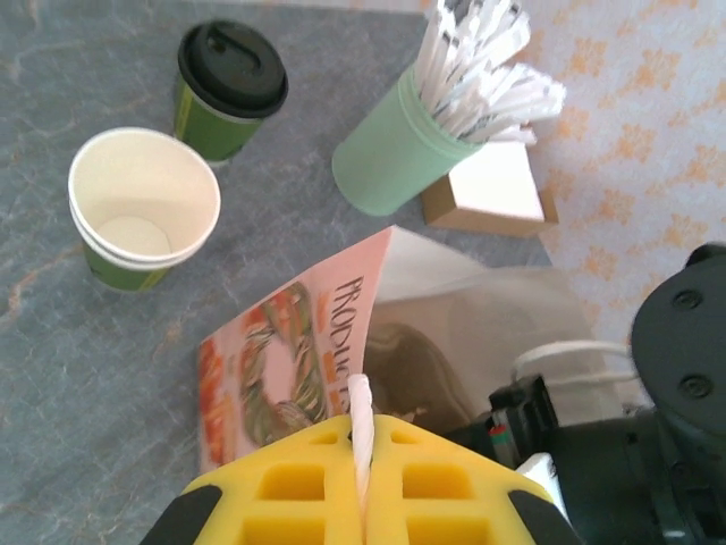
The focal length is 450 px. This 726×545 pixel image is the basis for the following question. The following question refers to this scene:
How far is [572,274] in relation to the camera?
75.3 centimetres

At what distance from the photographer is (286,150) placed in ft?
1.645

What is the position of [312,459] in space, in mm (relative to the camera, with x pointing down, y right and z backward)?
(30, -7, -72)

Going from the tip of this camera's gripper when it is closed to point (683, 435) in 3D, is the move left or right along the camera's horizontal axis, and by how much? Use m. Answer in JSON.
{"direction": "right", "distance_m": 0.091}

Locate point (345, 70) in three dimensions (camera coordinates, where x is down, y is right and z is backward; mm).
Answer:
(-270, -16, -594)

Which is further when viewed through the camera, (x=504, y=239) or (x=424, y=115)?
(x=504, y=239)

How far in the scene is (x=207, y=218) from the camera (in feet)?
0.993

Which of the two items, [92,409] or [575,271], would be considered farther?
[575,271]

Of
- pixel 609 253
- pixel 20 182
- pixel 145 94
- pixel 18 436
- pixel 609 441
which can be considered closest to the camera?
pixel 609 441

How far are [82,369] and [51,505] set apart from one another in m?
0.092

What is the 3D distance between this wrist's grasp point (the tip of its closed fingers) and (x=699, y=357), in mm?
94

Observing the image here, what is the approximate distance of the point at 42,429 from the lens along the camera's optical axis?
1.026 feet

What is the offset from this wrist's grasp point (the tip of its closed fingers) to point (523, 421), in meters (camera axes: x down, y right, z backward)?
(0.031, 0.072, -0.103)

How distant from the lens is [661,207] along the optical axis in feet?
2.050

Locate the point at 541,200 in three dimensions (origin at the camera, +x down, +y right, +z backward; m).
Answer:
(-0.110, 0.278, -0.671)

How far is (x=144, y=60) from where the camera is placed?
17.48 inches

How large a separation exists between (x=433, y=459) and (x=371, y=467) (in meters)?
0.010

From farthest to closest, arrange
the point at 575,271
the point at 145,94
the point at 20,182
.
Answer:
the point at 575,271
the point at 145,94
the point at 20,182

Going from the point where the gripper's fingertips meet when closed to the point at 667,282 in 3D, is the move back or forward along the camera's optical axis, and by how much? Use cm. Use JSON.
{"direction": "forward", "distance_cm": 4.5}

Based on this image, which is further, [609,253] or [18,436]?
[609,253]

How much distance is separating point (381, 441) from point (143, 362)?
1.100 ft

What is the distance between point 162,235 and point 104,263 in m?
0.092

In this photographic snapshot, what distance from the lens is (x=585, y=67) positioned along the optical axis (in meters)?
0.642

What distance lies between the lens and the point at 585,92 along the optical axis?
0.652 metres

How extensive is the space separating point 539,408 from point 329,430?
0.165 meters

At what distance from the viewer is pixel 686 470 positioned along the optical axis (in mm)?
164

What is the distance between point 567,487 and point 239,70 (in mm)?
349
